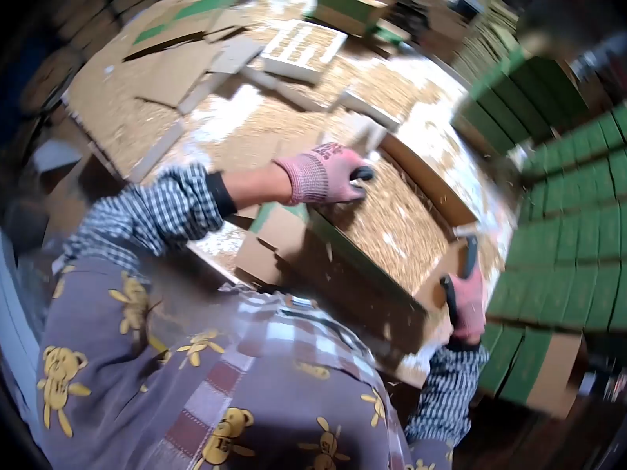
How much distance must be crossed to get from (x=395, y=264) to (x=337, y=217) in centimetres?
13.6

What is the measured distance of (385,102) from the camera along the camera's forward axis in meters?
0.632

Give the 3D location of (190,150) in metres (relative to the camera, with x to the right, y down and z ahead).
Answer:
(-0.370, -0.248, 0.617)

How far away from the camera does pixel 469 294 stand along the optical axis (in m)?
0.295

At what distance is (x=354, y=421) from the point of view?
0.162 meters

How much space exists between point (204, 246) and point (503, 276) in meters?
1.002

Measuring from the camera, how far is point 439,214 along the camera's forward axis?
16.61 inches

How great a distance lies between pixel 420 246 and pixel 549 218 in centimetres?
66.3

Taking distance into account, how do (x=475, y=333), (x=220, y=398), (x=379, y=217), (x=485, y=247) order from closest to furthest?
(x=220, y=398)
(x=475, y=333)
(x=379, y=217)
(x=485, y=247)

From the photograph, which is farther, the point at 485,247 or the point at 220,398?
the point at 485,247

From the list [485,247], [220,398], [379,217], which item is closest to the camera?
[220,398]

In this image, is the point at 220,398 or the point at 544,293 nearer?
the point at 220,398

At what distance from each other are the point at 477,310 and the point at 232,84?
34.17 inches

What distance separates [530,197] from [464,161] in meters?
0.357

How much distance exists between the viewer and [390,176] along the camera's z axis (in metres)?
0.407

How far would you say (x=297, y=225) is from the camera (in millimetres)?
512

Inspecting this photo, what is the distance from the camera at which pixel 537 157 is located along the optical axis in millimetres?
655

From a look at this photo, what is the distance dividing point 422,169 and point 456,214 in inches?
4.16

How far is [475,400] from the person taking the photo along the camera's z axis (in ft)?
1.995

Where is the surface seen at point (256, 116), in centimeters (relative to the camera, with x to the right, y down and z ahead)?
(-17.3, -35.1, 64.2)

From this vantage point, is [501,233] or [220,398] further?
[501,233]

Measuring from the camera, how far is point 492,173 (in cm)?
73.6

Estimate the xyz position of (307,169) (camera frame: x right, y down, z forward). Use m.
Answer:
(-0.007, -0.072, 0.260)
